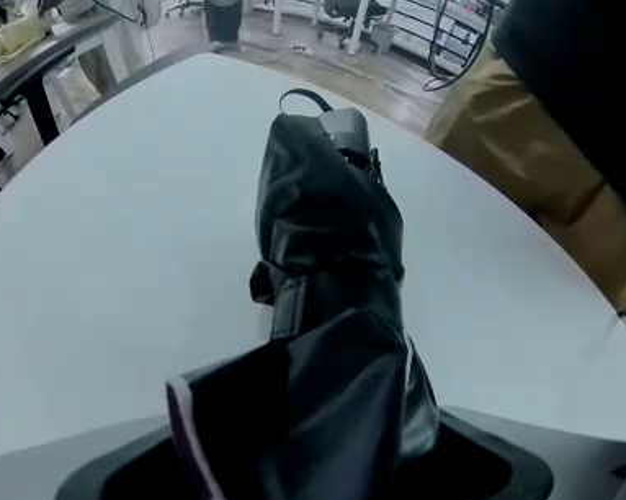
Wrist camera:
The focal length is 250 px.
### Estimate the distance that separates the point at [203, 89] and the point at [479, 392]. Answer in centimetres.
About 29.4 centimeters.

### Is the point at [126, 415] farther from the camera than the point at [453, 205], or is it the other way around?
The point at [453, 205].

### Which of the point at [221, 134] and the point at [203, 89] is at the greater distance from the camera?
The point at [203, 89].

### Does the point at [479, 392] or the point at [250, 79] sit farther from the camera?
The point at [250, 79].

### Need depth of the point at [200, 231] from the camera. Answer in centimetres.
About 12.4 centimeters.

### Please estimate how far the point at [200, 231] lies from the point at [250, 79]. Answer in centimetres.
About 16.7 centimeters.

